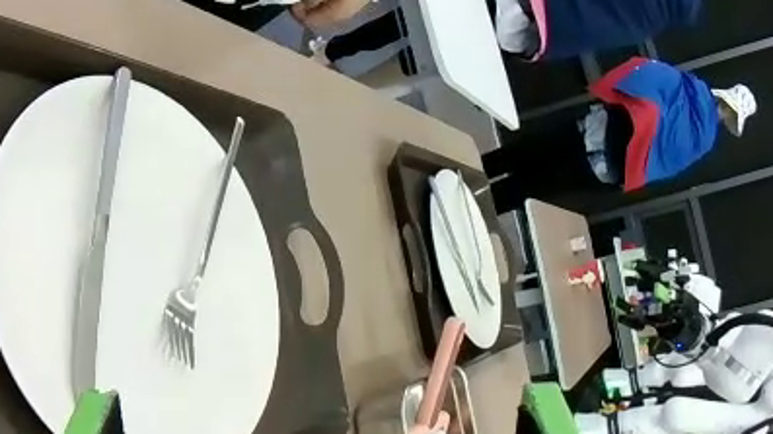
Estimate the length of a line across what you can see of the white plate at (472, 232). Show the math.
Actual span ≈ 25.8 cm
Opposite edges: (446, 169), (484, 346)
Span in pixels = √((484 - 446)² + (346 - 169)²) = 181 px
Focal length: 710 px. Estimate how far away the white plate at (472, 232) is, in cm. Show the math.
Distance from the camera = focal length · actual span / span in pixels = 710 · 25.8 / 181 = 101.2 cm
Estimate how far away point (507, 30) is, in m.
2.201
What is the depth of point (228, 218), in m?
0.514
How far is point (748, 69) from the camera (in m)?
3.885
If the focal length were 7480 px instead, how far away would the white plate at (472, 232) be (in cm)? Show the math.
Distance from the camera = focal length · actual span / span in pixels = 7480 · 25.8 / 181 = 1066.2 cm
